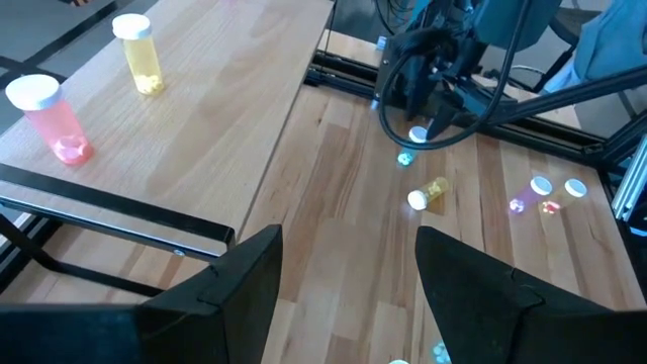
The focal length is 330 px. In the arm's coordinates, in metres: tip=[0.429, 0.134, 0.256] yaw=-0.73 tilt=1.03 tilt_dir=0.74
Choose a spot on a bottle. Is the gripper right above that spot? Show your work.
Bottle: at (34, 92)
Spot straight below the gripper: below the image
Gap right in the image ≈ -0.183 m
Gap up in the image ≈ 0.115 m
Image right, in the arm's axes = (cos(yaw), sin(yaw)) = (cos(-0.73), sin(-0.73)) = (0.745, -0.667)
Image up, in the arm's axes = (-sin(yaw), cos(yaw)) = (0.667, 0.745)
Move = gap right × image right + gap up × image up = -0.183 × (0.745, -0.667) + 0.115 × (0.667, 0.745) = (-0.060, 0.208) m
Goal = tip + move = (0.429, 0.134) + (-0.060, 0.208) = (0.369, 0.342) m
Length of the move = √((-0.060)² + 0.208²) = 0.216 m
Lined up (within 0.02 m)? 0.216 ≥ 0.02, so no
